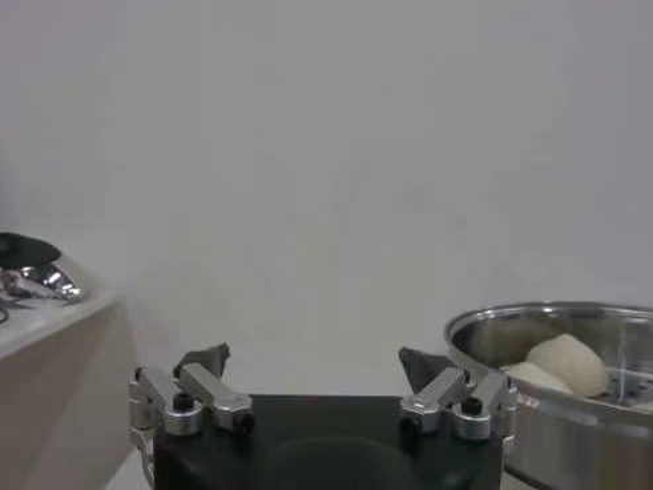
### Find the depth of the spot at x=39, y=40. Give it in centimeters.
70.9 centimeters

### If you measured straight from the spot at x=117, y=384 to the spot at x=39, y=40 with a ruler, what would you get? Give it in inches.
24.1 inches

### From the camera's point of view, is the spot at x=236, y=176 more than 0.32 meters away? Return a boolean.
True

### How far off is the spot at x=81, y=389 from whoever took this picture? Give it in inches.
30.2 inches

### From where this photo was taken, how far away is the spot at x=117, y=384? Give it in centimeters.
76.5 centimeters

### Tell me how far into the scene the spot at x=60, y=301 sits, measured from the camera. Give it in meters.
0.661 meters

